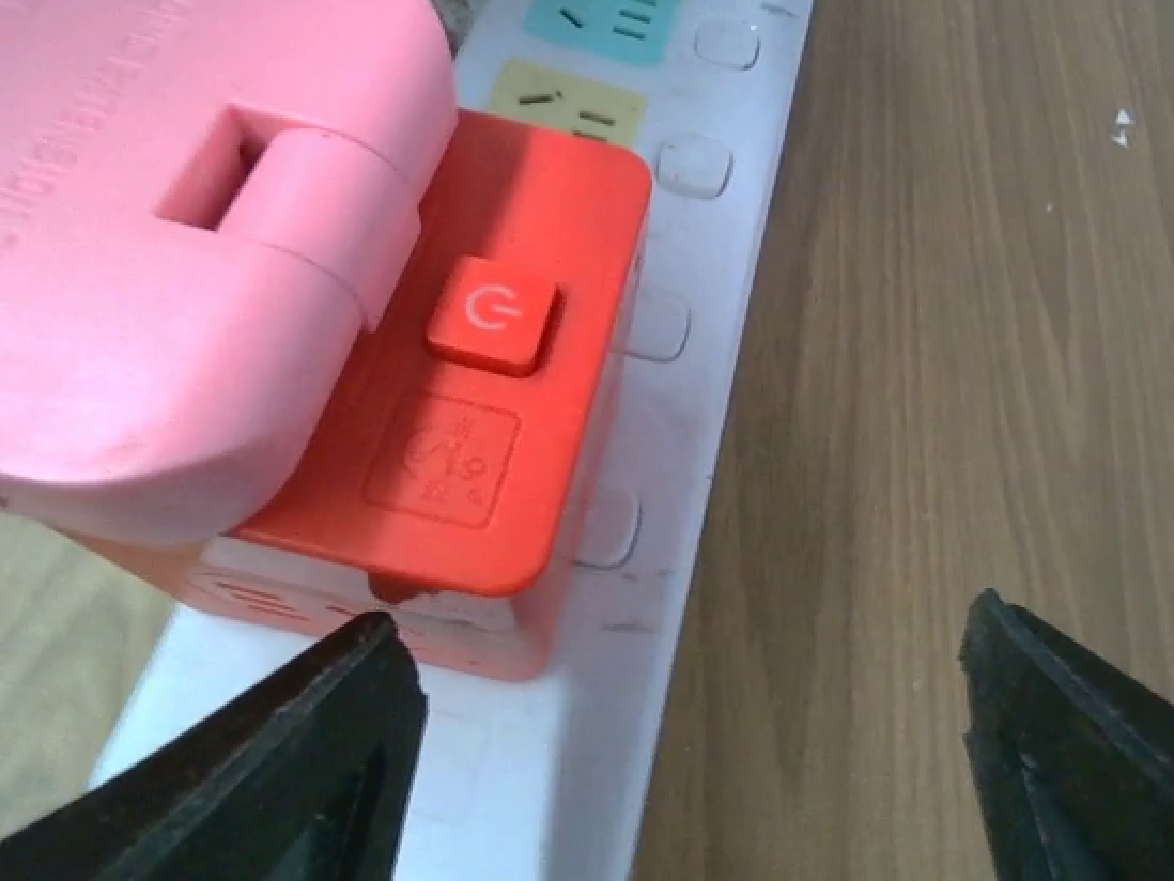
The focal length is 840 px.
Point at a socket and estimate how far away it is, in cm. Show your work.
Position in the image: (535, 95)
Opposite edges: (497, 83), (638, 125)
Apparent span = √((638 - 497)² + (125 - 83)²) = 147 px
Actual span ≈ 3.2 cm
Depth = focal length · actual span / apparent span = 840 · 3.2 / 147 = 18.3 cm
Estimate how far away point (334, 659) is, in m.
0.077
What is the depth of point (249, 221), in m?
0.076
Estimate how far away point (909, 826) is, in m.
0.160
